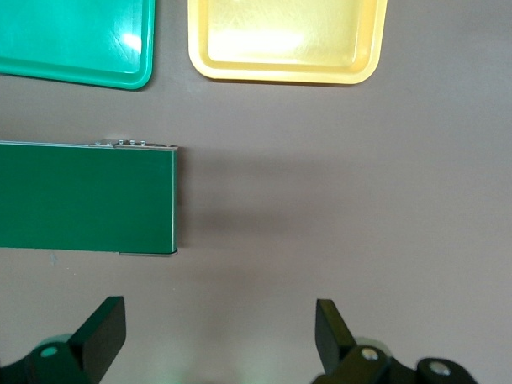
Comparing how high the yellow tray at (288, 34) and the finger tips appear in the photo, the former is higher.
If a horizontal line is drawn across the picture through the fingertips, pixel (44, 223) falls above it.
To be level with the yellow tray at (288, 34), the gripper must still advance 32.6 centimeters.
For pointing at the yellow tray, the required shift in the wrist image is up.
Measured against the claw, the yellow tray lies right.
